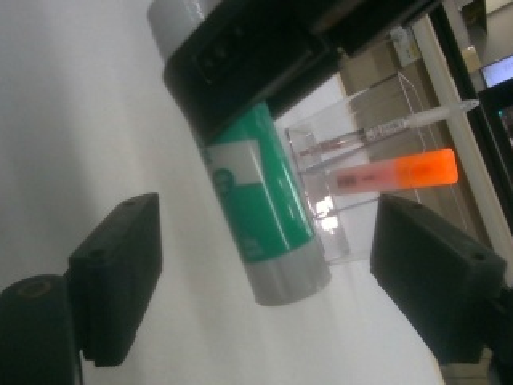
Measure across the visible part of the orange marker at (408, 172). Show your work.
Physical size ≈ 9.0 cm
Edges: (329, 186), (455, 165)
Apparent size = √((455 − 329)² + (186 − 165)²) = 128 px
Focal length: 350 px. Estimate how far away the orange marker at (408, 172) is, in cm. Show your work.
Distance = focal length × physical size / apparent size = 350 × 9.0 / 128 = 24.6 cm
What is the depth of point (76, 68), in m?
0.17
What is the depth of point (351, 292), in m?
0.32
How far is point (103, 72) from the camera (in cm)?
17.7
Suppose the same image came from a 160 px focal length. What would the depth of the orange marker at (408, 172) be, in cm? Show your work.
Distance = focal length × physical size / apparent size = 160 × 9.0 / 128 = 11.2 cm
